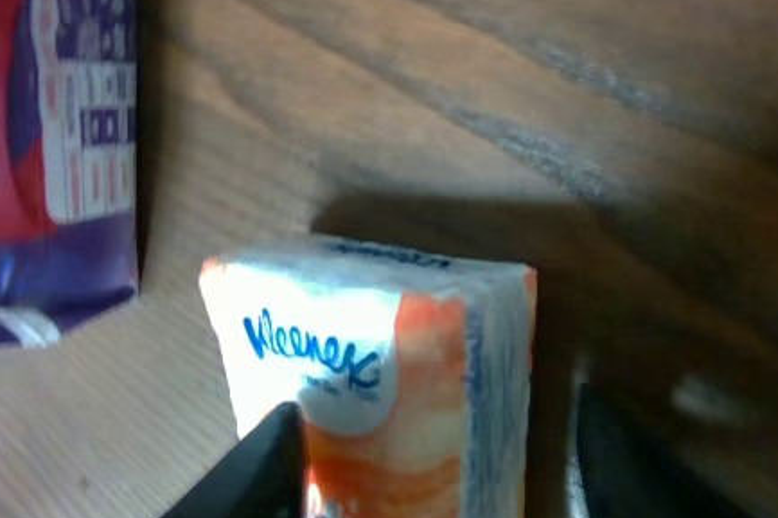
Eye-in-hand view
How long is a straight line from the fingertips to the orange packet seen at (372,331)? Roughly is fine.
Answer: 0.03 m
